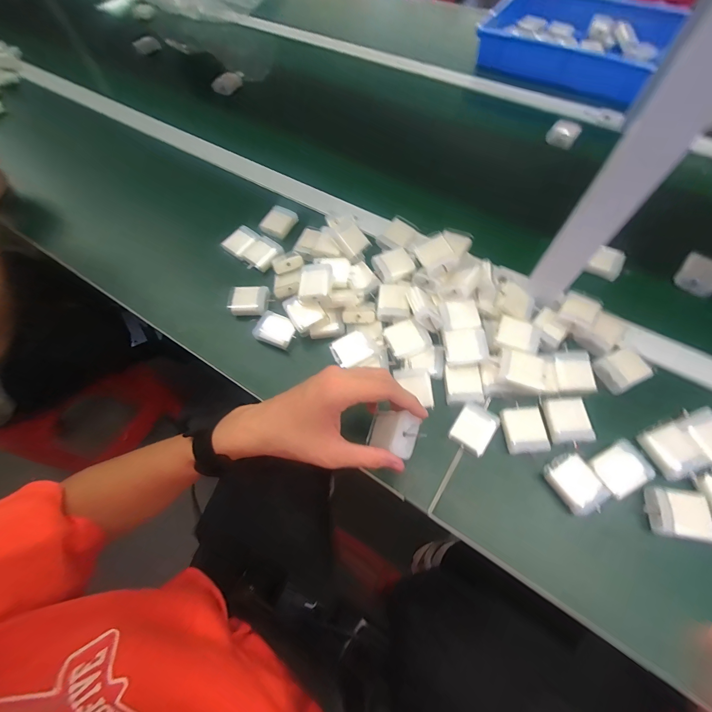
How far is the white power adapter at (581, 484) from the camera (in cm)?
35.3
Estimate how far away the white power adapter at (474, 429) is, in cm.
37.2
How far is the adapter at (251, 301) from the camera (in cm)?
46.7
